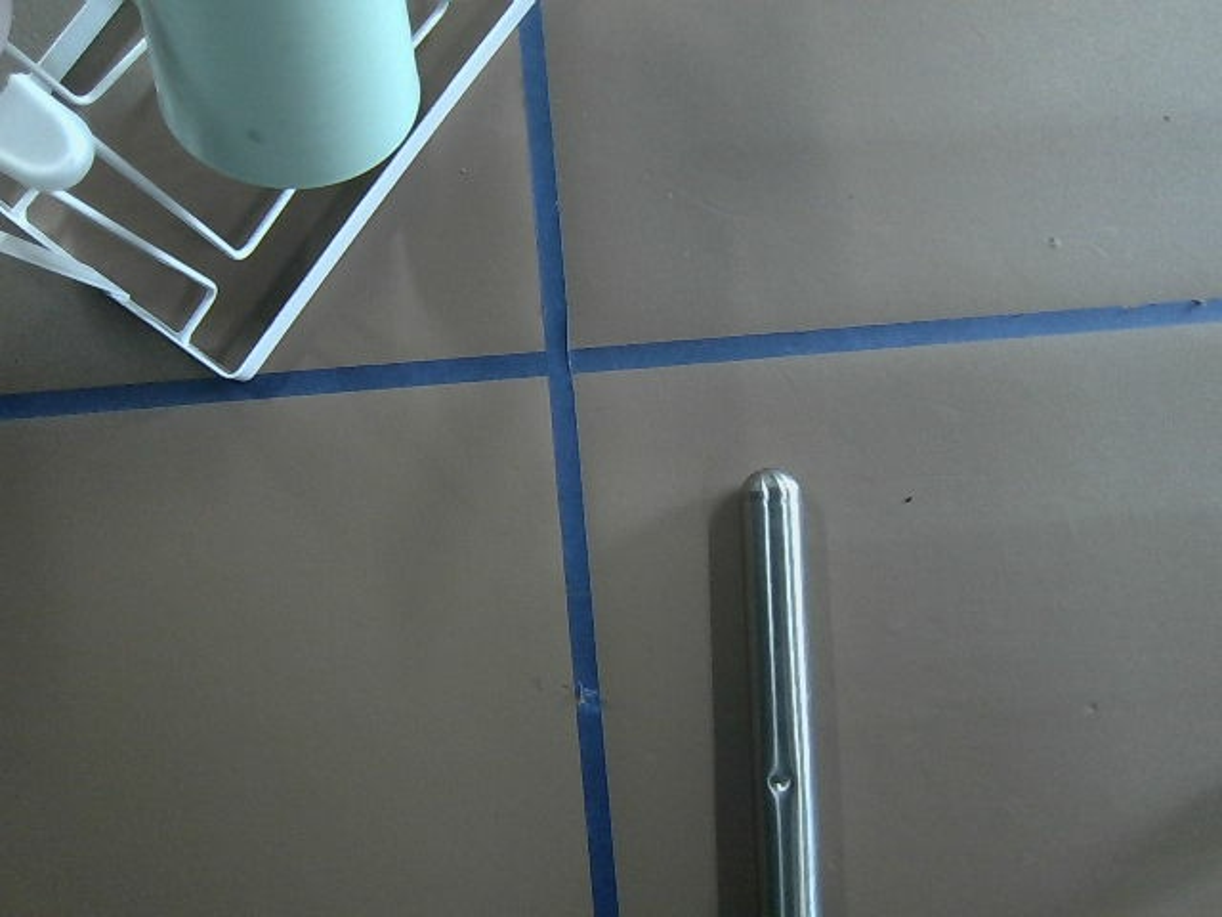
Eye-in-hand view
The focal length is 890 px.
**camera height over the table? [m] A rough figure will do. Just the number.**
0.35

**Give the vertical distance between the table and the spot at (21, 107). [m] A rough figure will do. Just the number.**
0.16

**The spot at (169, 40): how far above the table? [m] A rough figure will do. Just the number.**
0.12

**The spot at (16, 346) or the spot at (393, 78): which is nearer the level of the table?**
spot at (16, 346)

